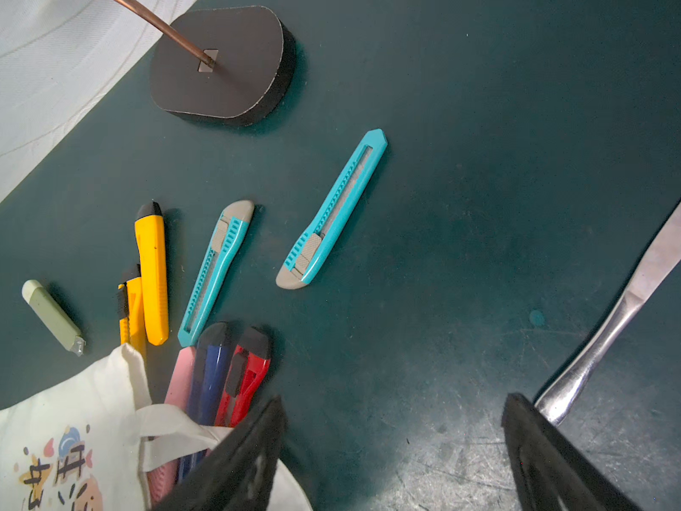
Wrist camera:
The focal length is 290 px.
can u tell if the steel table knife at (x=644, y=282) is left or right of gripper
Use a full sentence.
Horizontally, the steel table knife at (x=644, y=282) is offset from the gripper to the right.
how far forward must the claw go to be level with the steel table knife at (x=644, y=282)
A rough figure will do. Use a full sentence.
The along-axis distance from the fingertips to the steel table knife at (x=644, y=282) works out to 9 centimetres.
